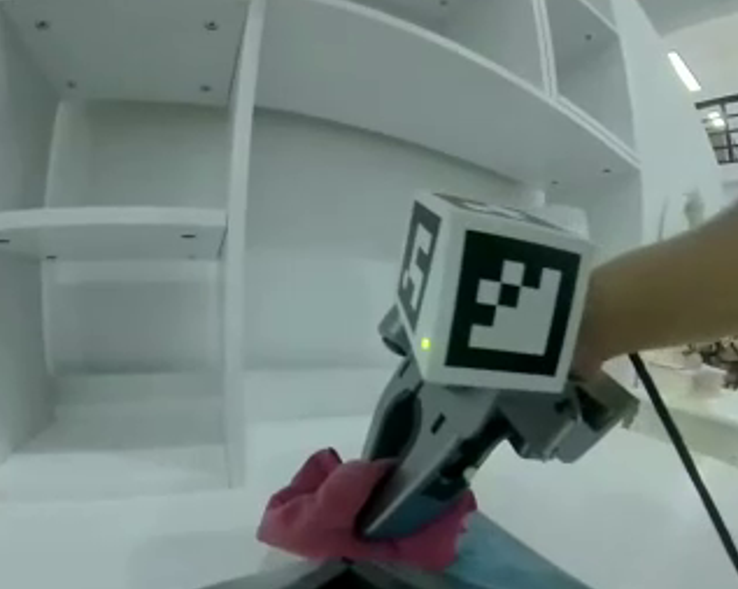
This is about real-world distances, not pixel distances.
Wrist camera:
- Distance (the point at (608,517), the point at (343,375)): 43.7 centimetres
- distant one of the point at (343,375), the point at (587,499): The point at (343,375)
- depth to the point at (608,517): 25.4 centimetres
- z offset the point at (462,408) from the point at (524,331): 2.1 centimetres
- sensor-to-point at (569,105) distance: 52.1 centimetres
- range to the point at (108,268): 45.5 centimetres
